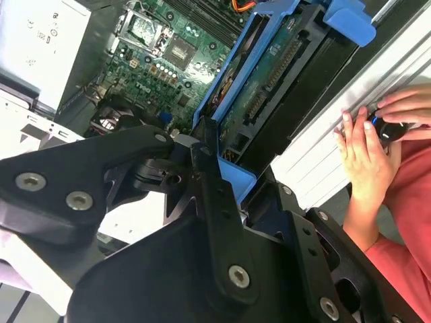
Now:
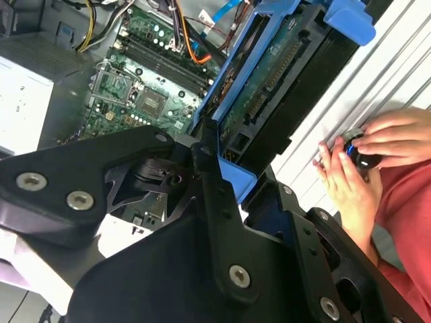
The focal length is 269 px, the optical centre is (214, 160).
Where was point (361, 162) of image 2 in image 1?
[383, 134]
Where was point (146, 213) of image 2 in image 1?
hidden
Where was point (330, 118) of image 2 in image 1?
[359, 86]
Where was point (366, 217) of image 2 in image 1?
[379, 188]
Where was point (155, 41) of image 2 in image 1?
out of view
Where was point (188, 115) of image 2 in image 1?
[217, 70]
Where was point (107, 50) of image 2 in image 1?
out of view
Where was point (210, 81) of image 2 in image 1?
hidden
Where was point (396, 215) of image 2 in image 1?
[400, 192]
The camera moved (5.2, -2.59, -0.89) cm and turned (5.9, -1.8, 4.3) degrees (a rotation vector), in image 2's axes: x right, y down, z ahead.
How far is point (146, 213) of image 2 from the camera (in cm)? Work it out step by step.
Match in image 1: hidden, so can't triangulate
Estimated depth ~ 40.7 cm
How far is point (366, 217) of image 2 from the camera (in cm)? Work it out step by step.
Match in image 1: (379, 188)
Lens distortion: small
Without the rotation = (379, 188) rotated by (-5.9, 1.8, -4.3) degrees = (396, 204)
Disparity in x = 396 - 366 = 30 px
Pixels from centre = 396 - 214 = 182 px
Depth = (focal length * move right - pixels from centre * move ahead) / disparity = (269 * 5.2 - 182 * (-0.89)) / 30 = (1398.8 - (-161.98)) / 30 = 1560.78 / 30 = 52.0 cm
